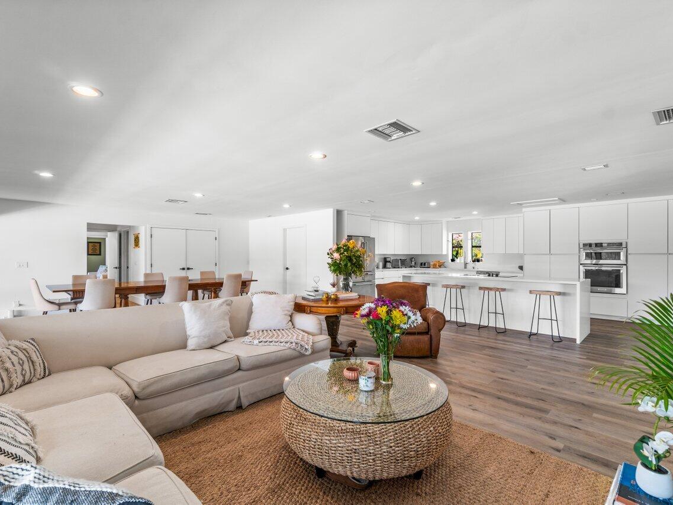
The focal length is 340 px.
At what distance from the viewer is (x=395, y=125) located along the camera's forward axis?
2690 mm

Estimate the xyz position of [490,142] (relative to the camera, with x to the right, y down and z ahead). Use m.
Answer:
(1.42, -1.01, 3.12)

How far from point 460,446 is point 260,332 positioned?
6.55ft

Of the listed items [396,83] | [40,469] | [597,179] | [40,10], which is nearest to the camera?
[40,469]

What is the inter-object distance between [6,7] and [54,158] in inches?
108

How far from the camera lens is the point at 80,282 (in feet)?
19.1

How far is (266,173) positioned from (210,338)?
2.15m

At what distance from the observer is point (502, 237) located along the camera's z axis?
342 inches

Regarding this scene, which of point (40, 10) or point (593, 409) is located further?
point (593, 409)

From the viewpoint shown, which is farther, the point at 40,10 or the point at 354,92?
the point at 354,92

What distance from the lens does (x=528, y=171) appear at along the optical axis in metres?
4.16

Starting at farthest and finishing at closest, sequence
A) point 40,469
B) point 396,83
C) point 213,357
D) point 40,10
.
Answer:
point 213,357 > point 396,83 > point 40,10 > point 40,469

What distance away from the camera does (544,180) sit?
15.2 ft

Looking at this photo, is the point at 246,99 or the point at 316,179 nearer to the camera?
the point at 246,99

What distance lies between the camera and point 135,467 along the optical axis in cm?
141

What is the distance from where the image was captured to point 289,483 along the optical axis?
6.26 feet

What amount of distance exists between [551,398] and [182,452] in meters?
3.02

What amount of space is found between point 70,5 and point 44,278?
7.35 meters

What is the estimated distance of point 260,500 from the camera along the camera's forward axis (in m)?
1.77

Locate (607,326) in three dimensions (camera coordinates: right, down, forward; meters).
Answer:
(4.76, 1.30, 5.94)

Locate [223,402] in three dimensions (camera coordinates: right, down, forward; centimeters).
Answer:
(-90, 120, 270)

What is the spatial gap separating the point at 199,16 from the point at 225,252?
8.42 m

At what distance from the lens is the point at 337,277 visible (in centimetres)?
705
